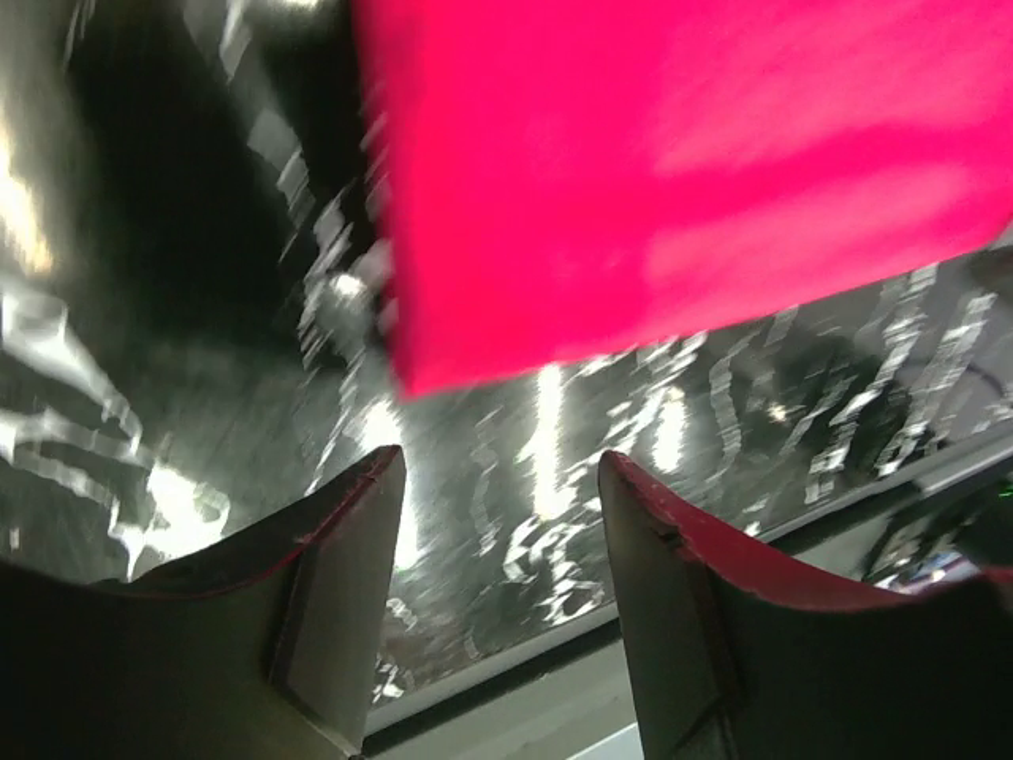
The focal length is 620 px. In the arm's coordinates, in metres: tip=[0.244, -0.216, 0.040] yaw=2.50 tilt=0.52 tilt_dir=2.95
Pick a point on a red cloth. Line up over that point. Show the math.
Red cloth: at (638, 173)
Where the gripper would land: (449, 392)
Gap right in the picture ≈ 0.040 m
Gap up in the picture ≈ 0.061 m
Picture right, in the arm's axes = (cos(yaw), sin(yaw)) = (cos(2.50), sin(2.50)) = (-0.801, 0.598)
Picture up, in the arm's axes = (-sin(yaw), cos(yaw)) = (-0.598, -0.801)
Move = gap right * picture right + gap up * picture up = 0.040 * (-0.801, 0.598) + 0.061 * (-0.598, -0.801) = (-0.069, -0.025) m
New position = tip + move = (0.244, -0.216) + (-0.069, -0.025) = (0.175, -0.241) m
Length of the move = sqrt((-0.069)^2 + (-0.025)^2) = 0.073 m
Lined up before the move (within 0.02 m)? 0.073 >= 0.02, so no
